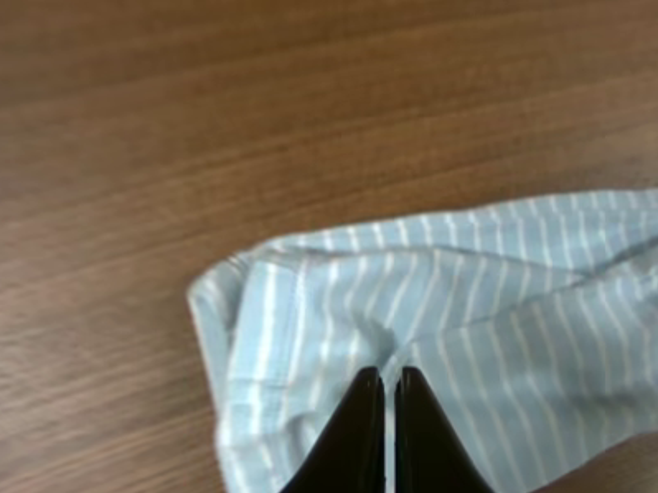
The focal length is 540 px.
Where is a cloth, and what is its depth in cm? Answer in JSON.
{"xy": [594, 312], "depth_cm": 23.7}
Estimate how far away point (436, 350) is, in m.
0.223
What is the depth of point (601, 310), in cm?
23.7
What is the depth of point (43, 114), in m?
0.216
